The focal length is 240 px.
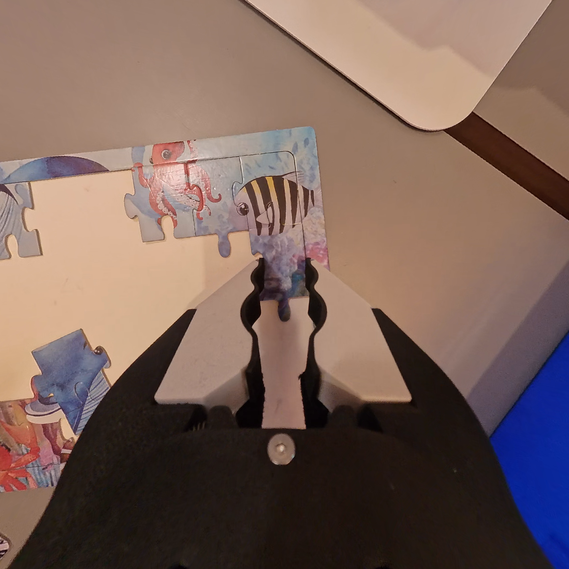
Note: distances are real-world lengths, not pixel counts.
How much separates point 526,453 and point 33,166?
34.8 cm

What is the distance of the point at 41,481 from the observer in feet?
0.533

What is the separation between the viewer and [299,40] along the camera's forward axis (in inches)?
5.80

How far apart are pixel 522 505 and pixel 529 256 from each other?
143 millimetres

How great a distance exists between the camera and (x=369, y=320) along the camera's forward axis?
0.088m

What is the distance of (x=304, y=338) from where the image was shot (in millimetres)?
160

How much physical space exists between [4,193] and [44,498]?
20.6cm

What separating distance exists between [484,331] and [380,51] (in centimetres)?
19.1

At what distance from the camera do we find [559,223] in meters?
0.156

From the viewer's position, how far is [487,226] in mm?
157

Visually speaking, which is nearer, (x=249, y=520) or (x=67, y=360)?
(x=249, y=520)

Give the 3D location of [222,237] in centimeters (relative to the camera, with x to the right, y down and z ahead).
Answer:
(-4.0, -3.1, 15.6)

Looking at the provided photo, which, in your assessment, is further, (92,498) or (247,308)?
(247,308)

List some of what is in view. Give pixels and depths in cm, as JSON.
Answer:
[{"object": "puzzle tray", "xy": [92, 277], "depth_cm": 15.7}]

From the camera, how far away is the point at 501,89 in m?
0.152

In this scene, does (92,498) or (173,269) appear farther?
(173,269)

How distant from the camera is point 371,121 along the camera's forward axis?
0.502 ft

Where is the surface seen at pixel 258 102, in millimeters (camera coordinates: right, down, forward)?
(-16, -116, 152)
